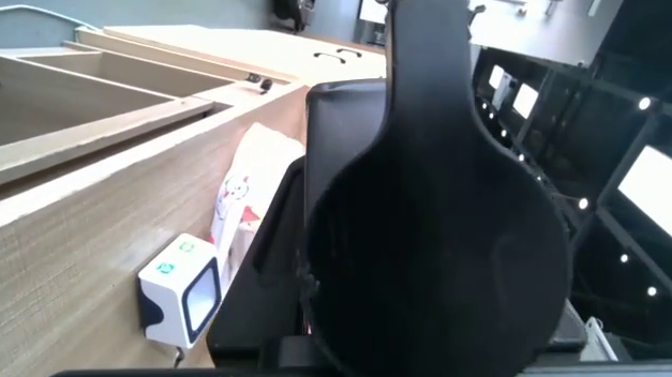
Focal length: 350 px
Give me the range from the camera to the spot at pixel 206,71. -> 100.5 cm.
How far is the spot at pixel 31,217 to the spot at pixel 266,170? -> 32.9 cm.
Is the spot at pixel 81,288 nearer than 10 cm to the camera or not? -> No.
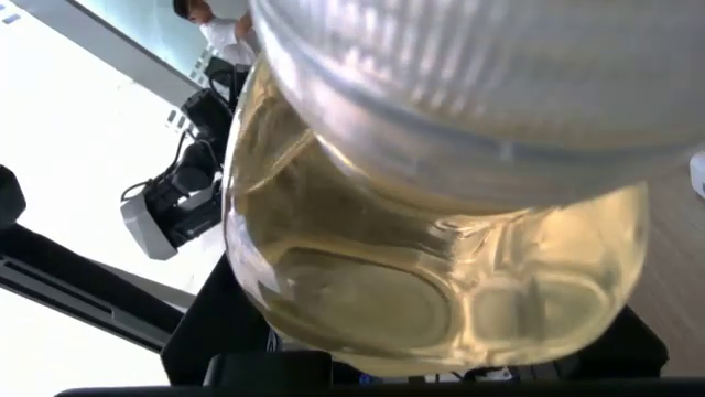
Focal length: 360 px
Give me the range from the camera to the spot at pixel 210,113. -> 61.7 cm.
How far is the spot at pixel 669,306 to the spot at pixel 671,307? -> 0.2 cm.
Is the spot at pixel 671,307 nearer than 50 cm to the camera or not? -> Yes.
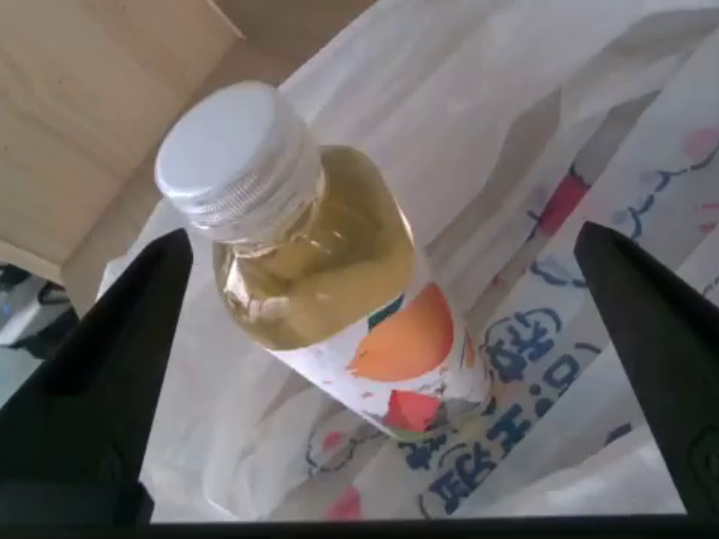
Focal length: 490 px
Give me the range from the camera to the spot at pixel 99,193. -> 52.5 cm.
How far is the spot at pixel 583,195 to the spot at pixel 99,193? -> 48.6 cm.
Is the spot at pixel 697,378 nearer than 20 cm to the camera or not? -> Yes.
